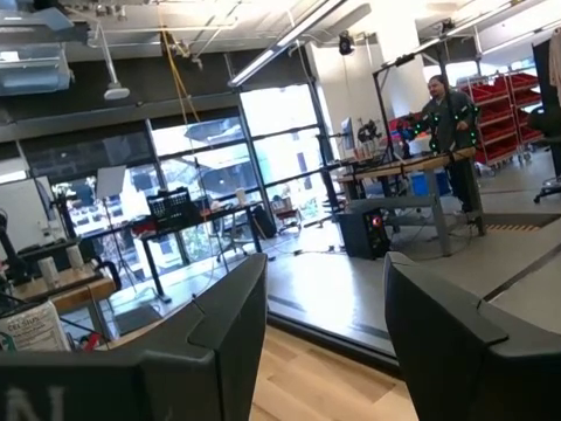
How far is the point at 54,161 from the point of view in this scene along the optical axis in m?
4.330

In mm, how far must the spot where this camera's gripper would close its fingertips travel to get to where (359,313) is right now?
2430

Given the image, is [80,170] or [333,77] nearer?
[80,170]

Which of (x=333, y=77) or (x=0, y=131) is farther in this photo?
(x=333, y=77)

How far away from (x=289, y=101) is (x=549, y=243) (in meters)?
3.598

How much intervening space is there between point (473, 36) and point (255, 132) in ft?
9.648

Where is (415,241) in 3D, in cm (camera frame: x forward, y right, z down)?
(355.3, 128.2, 29.3)

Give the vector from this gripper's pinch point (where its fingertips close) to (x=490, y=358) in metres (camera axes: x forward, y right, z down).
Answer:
(-0.053, 0.016, 0.004)

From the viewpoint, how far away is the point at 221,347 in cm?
6.3

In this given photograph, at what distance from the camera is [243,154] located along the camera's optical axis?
5.096 m

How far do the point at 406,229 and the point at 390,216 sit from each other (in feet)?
0.803

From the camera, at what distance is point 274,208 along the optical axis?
513.9 cm

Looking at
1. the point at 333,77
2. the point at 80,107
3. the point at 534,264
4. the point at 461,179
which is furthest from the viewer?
the point at 333,77

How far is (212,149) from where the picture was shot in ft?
16.321

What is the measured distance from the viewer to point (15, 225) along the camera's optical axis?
2.832 metres

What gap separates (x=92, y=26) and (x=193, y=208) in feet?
6.654

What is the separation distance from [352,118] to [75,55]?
3.349 metres

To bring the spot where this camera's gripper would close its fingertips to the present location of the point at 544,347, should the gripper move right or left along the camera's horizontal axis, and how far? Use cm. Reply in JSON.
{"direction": "right", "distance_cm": 2.4}

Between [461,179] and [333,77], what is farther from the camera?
[333,77]

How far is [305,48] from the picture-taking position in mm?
5071

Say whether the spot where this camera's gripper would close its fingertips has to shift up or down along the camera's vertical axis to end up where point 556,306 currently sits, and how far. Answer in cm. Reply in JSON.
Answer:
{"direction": "down", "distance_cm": 47.2}

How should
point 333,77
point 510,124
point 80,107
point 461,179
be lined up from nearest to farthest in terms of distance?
point 461,179 < point 510,124 < point 80,107 < point 333,77

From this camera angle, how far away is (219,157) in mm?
4998

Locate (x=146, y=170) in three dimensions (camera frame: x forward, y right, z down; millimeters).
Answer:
(4669, -1611, -488)

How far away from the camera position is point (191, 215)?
174.79 inches

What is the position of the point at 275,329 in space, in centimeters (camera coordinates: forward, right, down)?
(69.0, -0.9, 21.5)

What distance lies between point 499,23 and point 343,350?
5083 mm
